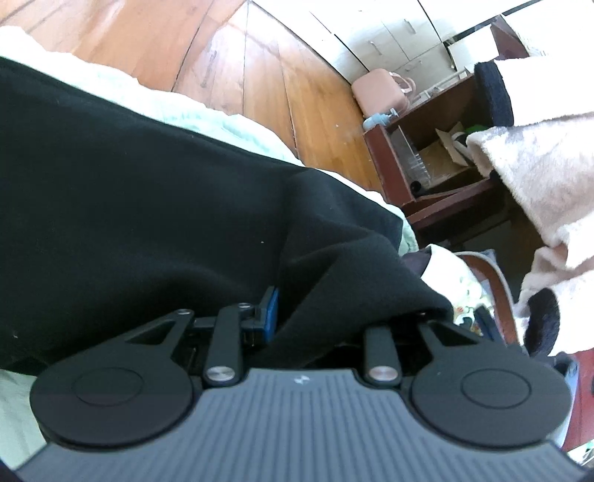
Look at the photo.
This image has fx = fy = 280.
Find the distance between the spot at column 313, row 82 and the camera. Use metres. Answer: 0.795
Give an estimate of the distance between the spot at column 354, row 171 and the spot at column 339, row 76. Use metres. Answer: 0.765
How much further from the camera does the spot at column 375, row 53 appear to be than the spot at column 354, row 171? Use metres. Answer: 0.353
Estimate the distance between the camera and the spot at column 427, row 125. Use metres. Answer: 0.994
